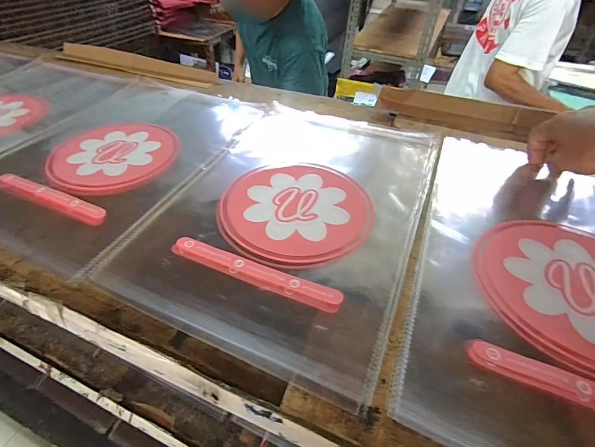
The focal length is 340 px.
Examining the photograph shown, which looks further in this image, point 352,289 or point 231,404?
point 352,289

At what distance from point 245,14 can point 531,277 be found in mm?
1211

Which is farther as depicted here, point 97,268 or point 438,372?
point 97,268

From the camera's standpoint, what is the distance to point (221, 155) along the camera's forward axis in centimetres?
44.1

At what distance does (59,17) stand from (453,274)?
2539 millimetres

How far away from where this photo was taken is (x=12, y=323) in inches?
23.70

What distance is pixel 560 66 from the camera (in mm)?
2029

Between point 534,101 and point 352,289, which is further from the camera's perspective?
point 534,101

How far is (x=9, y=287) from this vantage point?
0.272 metres

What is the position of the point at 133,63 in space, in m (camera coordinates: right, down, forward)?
(-0.359, -0.349, 0.715)

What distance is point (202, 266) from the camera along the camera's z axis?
30.6cm

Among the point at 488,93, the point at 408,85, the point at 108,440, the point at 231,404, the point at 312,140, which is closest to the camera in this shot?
the point at 231,404

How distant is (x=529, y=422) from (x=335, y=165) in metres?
0.299

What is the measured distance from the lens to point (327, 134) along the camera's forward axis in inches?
19.29

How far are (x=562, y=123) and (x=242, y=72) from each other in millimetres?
1576

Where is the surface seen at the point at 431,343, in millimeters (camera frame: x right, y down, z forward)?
(98, 89, 261)

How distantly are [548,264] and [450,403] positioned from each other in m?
0.180

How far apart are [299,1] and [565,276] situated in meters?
1.093

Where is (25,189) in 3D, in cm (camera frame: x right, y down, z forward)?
(-31.6, -3.9, 37.0)

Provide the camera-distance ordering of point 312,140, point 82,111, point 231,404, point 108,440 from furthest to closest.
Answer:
point 108,440 → point 82,111 → point 312,140 → point 231,404

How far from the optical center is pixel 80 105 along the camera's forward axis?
54.6 centimetres

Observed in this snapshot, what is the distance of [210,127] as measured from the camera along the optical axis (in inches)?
19.71

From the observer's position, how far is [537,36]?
1220 millimetres
